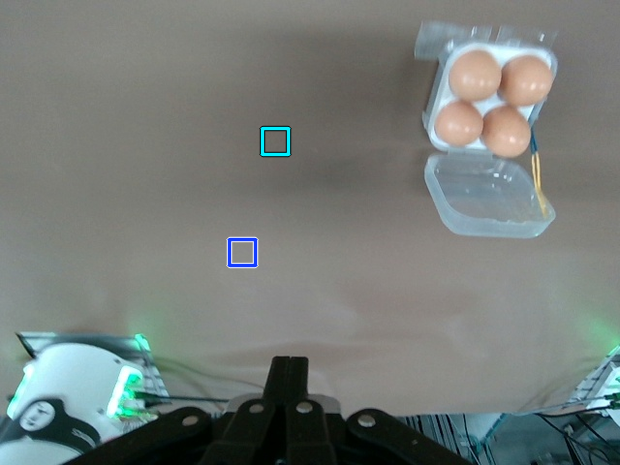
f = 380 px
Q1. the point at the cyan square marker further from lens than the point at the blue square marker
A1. nope

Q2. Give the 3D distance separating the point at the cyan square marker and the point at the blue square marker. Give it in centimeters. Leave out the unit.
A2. 16

